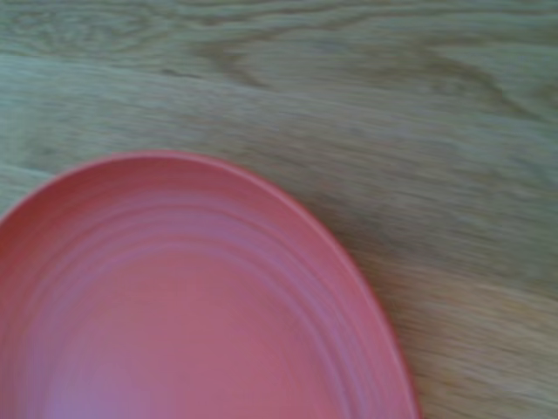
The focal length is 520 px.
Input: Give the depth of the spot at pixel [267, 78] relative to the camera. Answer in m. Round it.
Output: Its depth is about 0.22m.
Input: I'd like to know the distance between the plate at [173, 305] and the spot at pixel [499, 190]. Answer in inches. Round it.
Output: I'd say 5in.
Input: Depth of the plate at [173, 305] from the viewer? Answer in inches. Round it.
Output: That's 8in.
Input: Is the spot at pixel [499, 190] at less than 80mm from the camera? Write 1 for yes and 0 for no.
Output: 0
